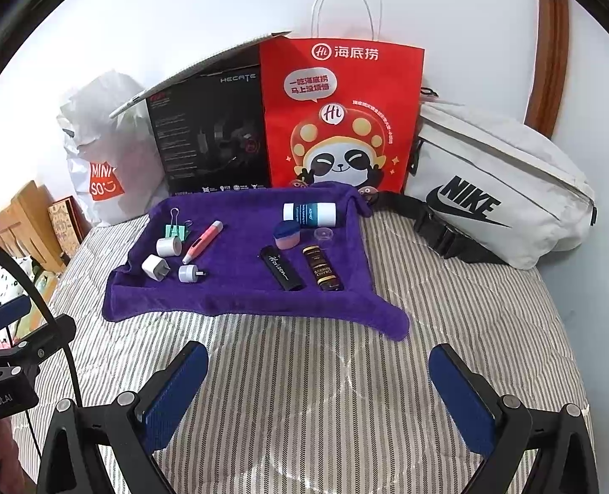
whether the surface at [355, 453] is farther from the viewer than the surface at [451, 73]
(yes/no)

no

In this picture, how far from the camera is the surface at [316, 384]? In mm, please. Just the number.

226

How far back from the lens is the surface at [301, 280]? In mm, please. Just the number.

314

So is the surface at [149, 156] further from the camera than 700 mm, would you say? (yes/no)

no

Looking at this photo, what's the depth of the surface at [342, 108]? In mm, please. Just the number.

339

